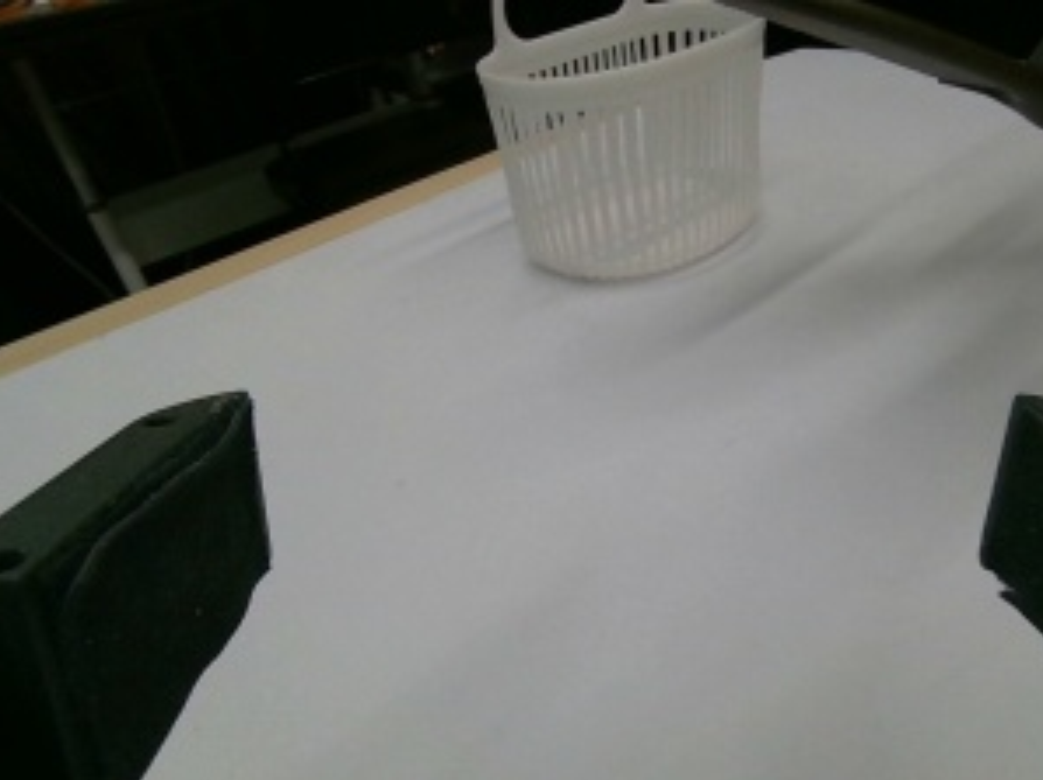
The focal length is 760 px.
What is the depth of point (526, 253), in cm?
37.6
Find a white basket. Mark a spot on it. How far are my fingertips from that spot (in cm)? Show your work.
Where the fingertips would meet: pixel (638, 433), depth ≈ 11.2 cm
White basket: pixel (624, 96), depth ≈ 30.1 cm
Ahead = object depth − fingertip depth = 30.1 − 11.2 = 18.9 cm
Right of the fingertips ≈ 1.2 cm
Down from the fingertips ≈ -13.1 cm
Total distance = √(ahead² + right² + down²) = √(18.9² + 1.2² + (-13.1)²) = 23.0 cm
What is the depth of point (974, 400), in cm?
25.7
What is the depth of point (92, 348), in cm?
37.9
